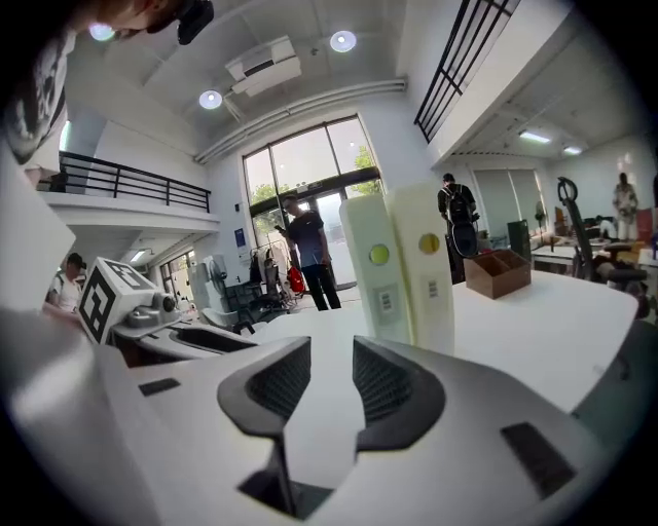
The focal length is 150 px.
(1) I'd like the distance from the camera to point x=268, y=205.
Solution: 3769 millimetres
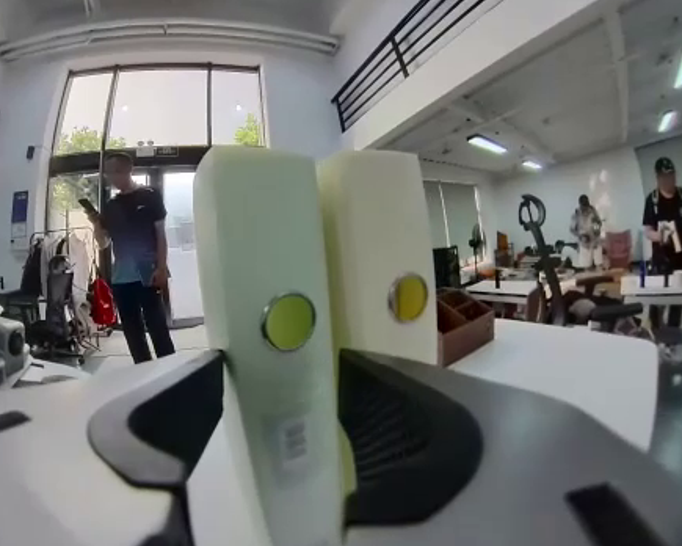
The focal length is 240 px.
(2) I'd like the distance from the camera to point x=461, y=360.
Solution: 499 millimetres
